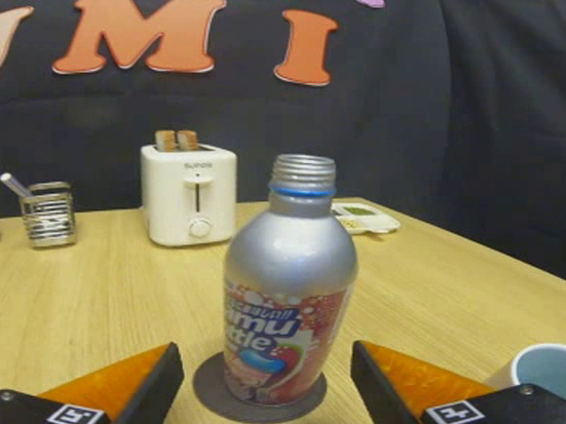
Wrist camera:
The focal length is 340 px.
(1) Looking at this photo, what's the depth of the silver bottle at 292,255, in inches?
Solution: That's 5.9in.
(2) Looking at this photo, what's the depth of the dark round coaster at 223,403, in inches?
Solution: That's 7.8in.
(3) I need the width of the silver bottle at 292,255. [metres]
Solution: Around 0.064m across.
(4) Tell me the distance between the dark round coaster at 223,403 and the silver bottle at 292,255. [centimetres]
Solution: They're about 13.3cm apart.
